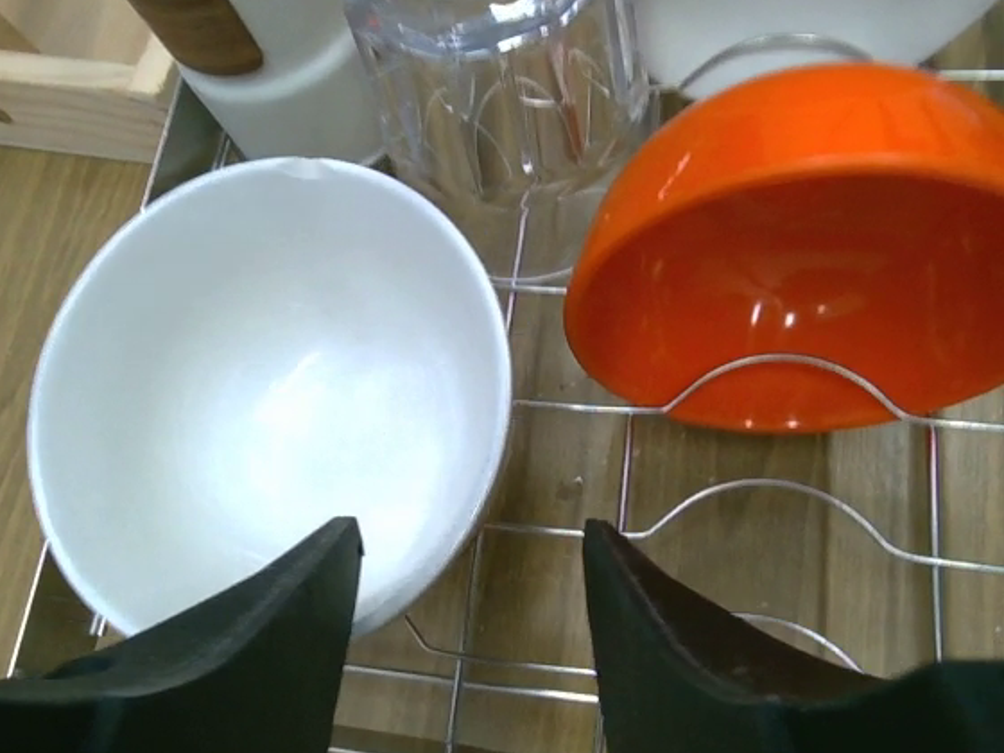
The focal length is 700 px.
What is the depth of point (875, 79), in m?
0.131
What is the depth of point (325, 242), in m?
0.180
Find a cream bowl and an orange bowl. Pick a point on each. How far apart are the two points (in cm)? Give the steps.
Cream bowl: pixel (276, 359), depth ~ 19.6 cm
Orange bowl: pixel (854, 216), depth ~ 17.0 cm
Gap across the image ~ 15.2 cm
Depth gap = 19.6 - 17.0 = 2.6 cm
Total distance = sqrt(gap across the image**2 + depth gap**2) = sqrt(15.2**2 + 2.6**2) = 15.4 cm
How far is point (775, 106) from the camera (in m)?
0.132
